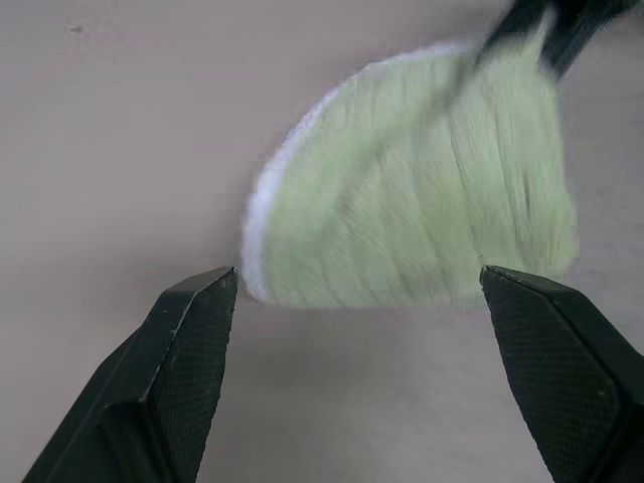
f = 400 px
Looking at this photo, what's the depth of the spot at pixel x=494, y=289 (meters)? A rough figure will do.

0.10 meters

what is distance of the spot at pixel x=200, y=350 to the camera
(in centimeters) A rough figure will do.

8 centimeters

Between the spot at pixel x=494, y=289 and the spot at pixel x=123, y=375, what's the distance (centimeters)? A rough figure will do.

8 centimeters

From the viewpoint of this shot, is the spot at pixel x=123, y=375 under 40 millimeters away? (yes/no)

no

